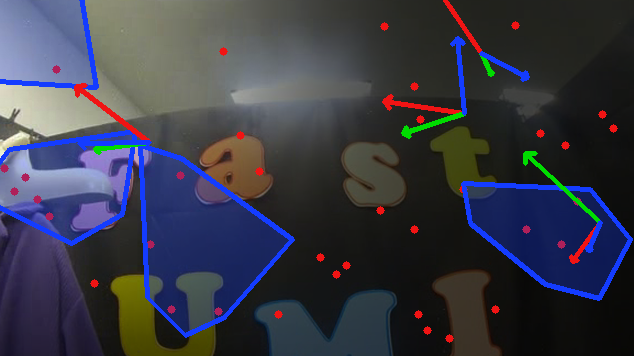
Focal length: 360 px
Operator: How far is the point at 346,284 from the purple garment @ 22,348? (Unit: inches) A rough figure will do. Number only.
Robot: 28
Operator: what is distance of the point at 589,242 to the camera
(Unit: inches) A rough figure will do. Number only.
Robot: 26
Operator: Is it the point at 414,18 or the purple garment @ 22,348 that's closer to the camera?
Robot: purple garment @ 22,348
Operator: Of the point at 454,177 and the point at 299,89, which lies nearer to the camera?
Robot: point at 454,177
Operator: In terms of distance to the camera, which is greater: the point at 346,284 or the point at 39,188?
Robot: point at 346,284
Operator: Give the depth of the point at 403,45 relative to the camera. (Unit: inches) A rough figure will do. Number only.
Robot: 97
